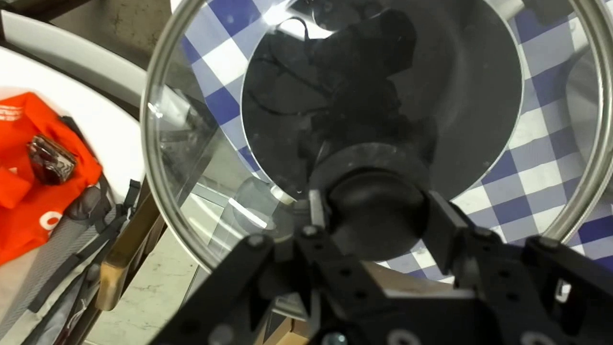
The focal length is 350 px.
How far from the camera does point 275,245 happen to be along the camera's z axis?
0.402ft

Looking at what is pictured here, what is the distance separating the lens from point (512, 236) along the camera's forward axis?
1.664ft

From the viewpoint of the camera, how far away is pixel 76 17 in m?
1.081

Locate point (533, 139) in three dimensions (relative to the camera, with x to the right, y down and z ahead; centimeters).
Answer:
(26.6, -3.9, 41.2)

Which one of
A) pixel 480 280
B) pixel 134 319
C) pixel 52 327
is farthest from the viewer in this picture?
pixel 134 319

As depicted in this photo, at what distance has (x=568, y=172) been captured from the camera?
42.9cm

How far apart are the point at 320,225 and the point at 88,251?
2.480ft

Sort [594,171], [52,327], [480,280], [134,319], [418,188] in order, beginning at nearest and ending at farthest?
[480,280]
[418,188]
[594,171]
[52,327]
[134,319]

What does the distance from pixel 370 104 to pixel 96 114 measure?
67.4 cm

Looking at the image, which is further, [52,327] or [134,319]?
[134,319]

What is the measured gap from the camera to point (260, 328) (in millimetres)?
113

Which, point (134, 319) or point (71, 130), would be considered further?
point (134, 319)

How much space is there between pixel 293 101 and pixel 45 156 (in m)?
0.729

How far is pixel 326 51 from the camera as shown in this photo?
181mm

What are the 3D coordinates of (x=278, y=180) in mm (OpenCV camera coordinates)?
(-17, 4, 210)

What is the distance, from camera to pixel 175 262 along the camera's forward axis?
171.1 centimetres

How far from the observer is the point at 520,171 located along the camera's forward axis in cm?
44.1

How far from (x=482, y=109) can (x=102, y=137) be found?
0.725m

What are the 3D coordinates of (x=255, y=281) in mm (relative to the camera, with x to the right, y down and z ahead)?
(-15, 32, 104)

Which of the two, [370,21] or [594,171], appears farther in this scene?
[594,171]

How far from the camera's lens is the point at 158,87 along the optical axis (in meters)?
0.192

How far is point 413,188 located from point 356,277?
0.074 meters

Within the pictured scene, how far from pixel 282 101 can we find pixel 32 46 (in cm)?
86.5
